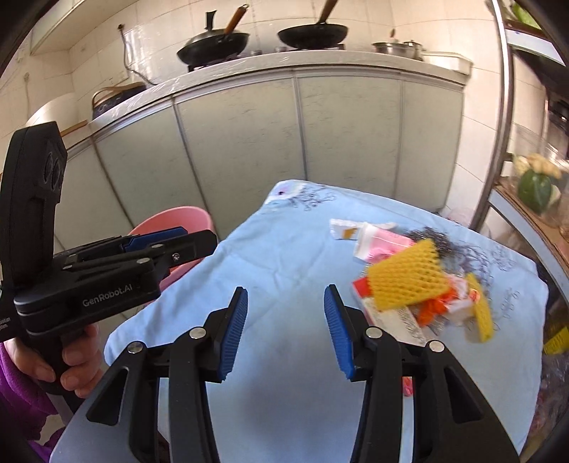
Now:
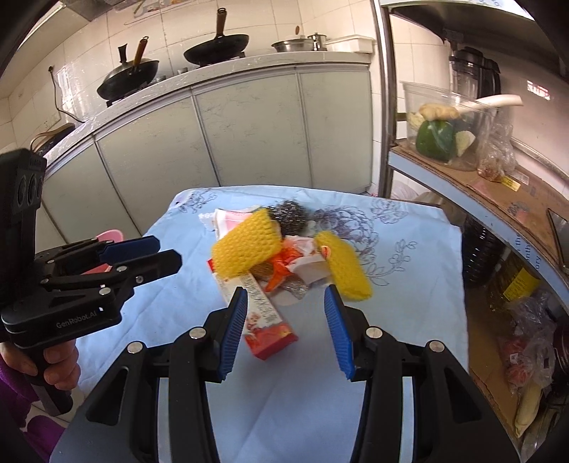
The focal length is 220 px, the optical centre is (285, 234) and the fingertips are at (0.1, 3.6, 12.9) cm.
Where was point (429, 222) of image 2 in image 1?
[530, 276]
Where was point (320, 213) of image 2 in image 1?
[451, 247]
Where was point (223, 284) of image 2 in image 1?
[377, 315]
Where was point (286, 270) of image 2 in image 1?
[445, 310]
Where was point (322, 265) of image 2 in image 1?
[471, 309]
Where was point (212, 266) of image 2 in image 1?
[360, 290]
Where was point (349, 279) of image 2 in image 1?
[489, 325]
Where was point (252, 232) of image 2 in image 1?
[420, 264]
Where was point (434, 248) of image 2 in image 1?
[529, 301]
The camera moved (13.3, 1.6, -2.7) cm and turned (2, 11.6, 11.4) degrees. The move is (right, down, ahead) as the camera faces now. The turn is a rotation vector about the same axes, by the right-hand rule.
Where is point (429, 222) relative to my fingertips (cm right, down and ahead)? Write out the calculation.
In image 1: (530, 276)
Lens distortion: too large to triangulate
Depth ≈ 26.2 cm
Right of the camera ≈ 20.5 cm
Down from the camera ≈ -1.8 cm
Offset = (right, down, depth) − fingertips = (20.5, -1.8, 26.2) − (0.1, 3.6, 12.9) = (20.4, -5.4, 13.3) cm
Would the fingertips close on that exact spot? no
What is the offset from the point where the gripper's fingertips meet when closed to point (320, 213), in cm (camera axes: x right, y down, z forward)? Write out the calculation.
In image 1: (451, 247)
Lens distortion: too large to triangulate
Depth ≈ 32.6 cm
Right of the camera ≈ 5.4 cm
Down from the camera ≈ -3.2 cm
Offset = (right, down, depth) − fingertips = (5.4, -3.2, 32.6) − (0.1, 3.6, 12.9) = (5.3, -6.8, 19.7) cm
Would the fingertips close on that exact spot? no
